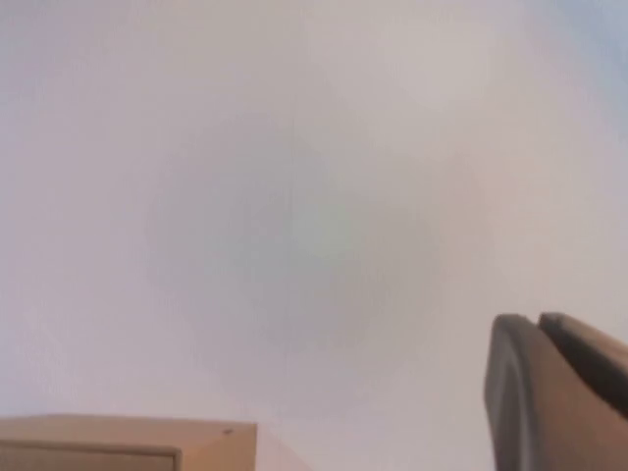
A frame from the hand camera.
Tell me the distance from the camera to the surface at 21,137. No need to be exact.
760 millimetres or so.
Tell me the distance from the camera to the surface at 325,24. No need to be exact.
766 millimetres or so.
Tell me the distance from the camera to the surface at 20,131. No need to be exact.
760 millimetres or so.
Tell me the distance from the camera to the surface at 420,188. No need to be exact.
753 millimetres or so.
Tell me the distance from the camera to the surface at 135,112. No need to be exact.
761 millimetres or so.
